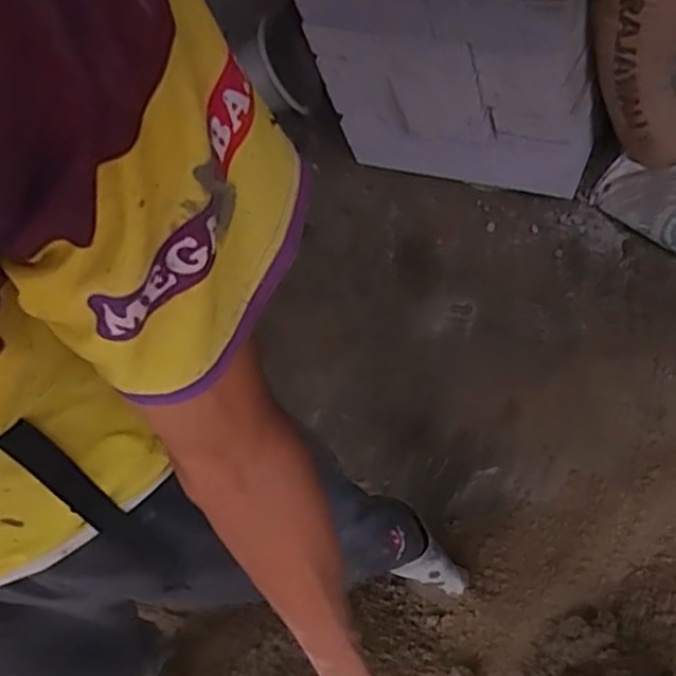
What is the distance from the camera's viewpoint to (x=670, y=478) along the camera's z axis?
3.903 ft

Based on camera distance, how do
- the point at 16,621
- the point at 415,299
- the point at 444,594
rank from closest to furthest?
the point at 16,621 → the point at 444,594 → the point at 415,299

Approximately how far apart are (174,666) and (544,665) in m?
0.691

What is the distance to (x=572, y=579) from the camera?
113.0 centimetres

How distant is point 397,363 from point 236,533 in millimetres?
1088

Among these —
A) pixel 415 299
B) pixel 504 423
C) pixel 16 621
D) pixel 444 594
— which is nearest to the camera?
pixel 16 621

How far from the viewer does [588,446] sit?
1.266 m

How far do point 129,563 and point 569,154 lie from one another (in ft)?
4.175

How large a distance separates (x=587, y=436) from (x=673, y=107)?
28.82 inches

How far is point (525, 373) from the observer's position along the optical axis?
1.412 metres

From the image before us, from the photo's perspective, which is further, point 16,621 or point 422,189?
point 422,189

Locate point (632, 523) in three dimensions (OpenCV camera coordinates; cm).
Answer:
(57.1, 36.1, 115.3)

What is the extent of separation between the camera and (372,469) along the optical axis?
140.9 centimetres

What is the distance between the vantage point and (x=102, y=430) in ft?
1.746

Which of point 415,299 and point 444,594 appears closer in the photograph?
point 444,594

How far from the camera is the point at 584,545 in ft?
3.822

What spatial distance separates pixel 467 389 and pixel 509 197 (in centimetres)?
52.1

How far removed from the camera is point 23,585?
0.587m

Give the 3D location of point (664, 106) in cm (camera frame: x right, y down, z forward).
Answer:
(70.4, -49.3, 135.6)

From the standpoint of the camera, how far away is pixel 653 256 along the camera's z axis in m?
1.480

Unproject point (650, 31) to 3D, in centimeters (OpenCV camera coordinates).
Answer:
(59.8, -57.8, 122.6)

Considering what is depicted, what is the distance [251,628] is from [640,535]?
76.6 cm
